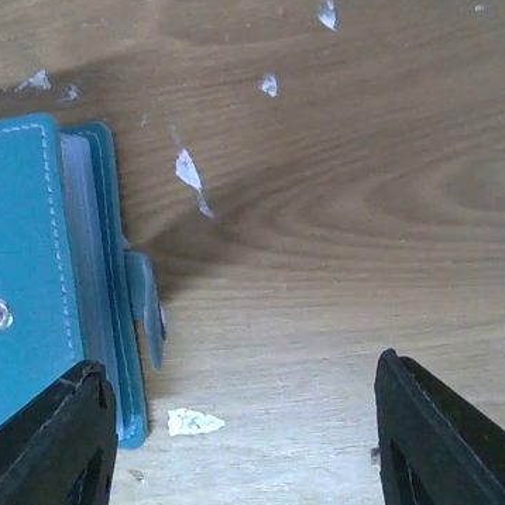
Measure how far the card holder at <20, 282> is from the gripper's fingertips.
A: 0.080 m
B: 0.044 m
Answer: A: 0.080 m
